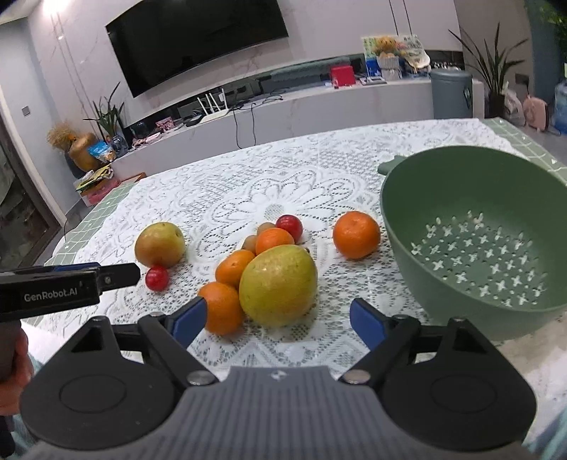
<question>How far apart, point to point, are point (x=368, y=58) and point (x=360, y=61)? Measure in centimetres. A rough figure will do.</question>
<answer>approx. 7 cm</answer>
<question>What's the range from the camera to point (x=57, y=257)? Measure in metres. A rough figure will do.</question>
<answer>approx. 0.49 m</answer>
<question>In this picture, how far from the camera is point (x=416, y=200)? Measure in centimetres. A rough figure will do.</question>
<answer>approx. 23 cm</answer>
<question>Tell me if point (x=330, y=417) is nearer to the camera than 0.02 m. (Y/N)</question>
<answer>N</answer>
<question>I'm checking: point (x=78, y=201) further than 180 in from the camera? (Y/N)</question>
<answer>N</answer>
